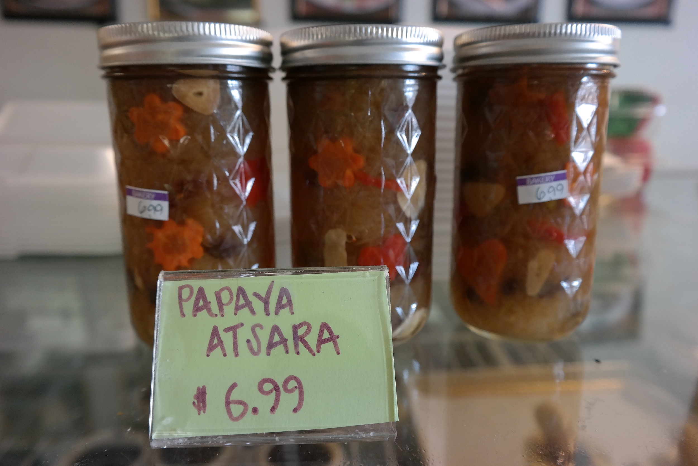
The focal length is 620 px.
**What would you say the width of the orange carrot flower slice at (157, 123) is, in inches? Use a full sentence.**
The span of the orange carrot flower slice at (157, 123) from edge to edge is 0.9 inches.

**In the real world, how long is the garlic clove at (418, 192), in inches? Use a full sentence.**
Physically, the garlic clove at (418, 192) is about 1.0 inches in length.

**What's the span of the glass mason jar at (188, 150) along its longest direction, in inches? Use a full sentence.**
The estimate for the length of the glass mason jar at (188, 150) is 5.4 inches.

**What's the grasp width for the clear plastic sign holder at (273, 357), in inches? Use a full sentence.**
The span of the clear plastic sign holder at (273, 357) from edge to edge is 3.3 inches.

